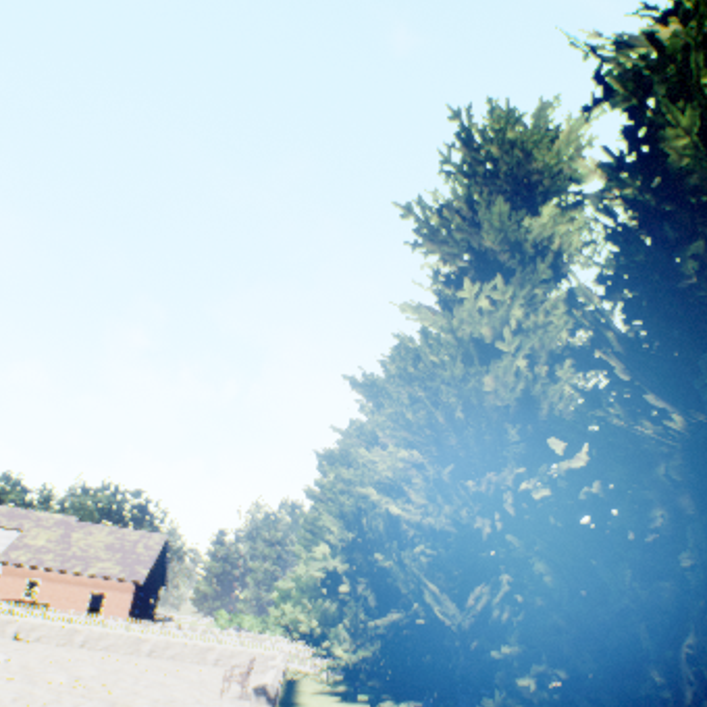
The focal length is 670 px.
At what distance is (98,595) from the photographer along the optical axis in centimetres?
6057

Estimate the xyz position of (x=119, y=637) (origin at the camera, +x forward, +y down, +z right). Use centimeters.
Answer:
(2476, 1094, -891)

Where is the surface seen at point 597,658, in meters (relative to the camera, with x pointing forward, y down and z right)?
(4.65, 2.29, 1.84)

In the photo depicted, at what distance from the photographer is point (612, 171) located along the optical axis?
6684 millimetres

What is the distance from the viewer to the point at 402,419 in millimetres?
12010

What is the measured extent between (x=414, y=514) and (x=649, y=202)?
7.15m

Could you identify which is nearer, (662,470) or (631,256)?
(662,470)

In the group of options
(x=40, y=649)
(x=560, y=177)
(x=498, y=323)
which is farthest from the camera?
(x=40, y=649)

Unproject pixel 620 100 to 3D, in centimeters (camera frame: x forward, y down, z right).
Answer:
(668, -240, 261)

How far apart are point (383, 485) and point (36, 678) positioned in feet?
31.6

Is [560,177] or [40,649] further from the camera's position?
[40,649]

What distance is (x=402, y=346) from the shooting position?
18559 millimetres

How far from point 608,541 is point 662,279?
2.50 metres

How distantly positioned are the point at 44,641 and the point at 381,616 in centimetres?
1955

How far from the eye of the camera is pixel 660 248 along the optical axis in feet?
21.8

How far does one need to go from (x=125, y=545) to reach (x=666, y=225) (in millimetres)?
57097

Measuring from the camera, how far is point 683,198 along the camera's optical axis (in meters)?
5.54

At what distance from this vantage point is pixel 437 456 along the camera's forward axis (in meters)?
12.0

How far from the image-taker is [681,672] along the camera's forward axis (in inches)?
165

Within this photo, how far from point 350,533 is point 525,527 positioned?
22.1 ft

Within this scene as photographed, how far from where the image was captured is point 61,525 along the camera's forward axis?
57516 mm

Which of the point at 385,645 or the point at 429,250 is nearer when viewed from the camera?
the point at 385,645

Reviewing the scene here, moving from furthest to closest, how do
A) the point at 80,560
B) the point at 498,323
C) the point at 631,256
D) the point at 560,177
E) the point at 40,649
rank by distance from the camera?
the point at 80,560 > the point at 40,649 > the point at 560,177 > the point at 498,323 > the point at 631,256
